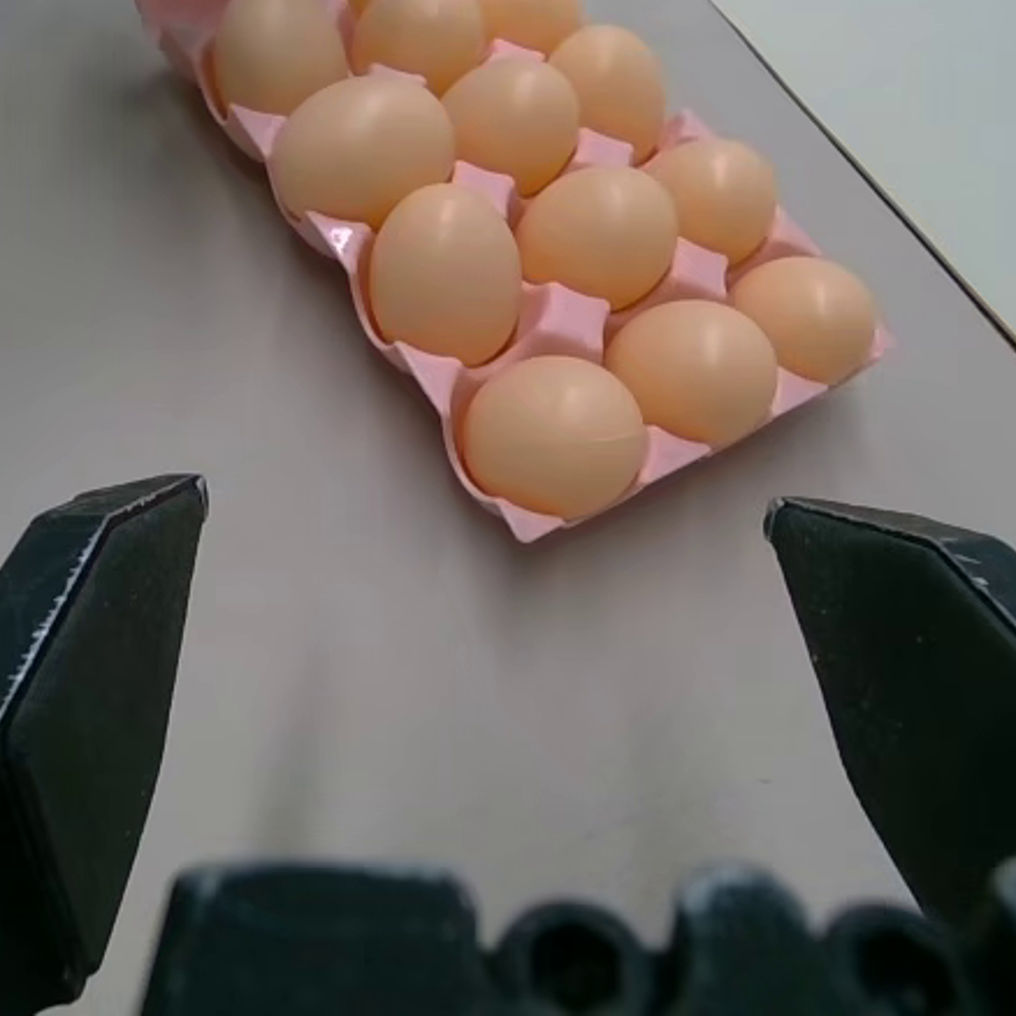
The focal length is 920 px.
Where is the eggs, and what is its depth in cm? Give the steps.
Position in the image: (513, 117)
Edge pixels: (455, 84), (577, 146)
Size in the image = √((577 − 455)² + (146 − 84)²) = 137 px
True size ≈ 3.9 cm
Distance = focal length × true size / size in the image = 920 × 3.9 / 137 = 26.2 cm
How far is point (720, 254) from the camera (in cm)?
25.8
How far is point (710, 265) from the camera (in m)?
0.254
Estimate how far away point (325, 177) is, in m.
0.231
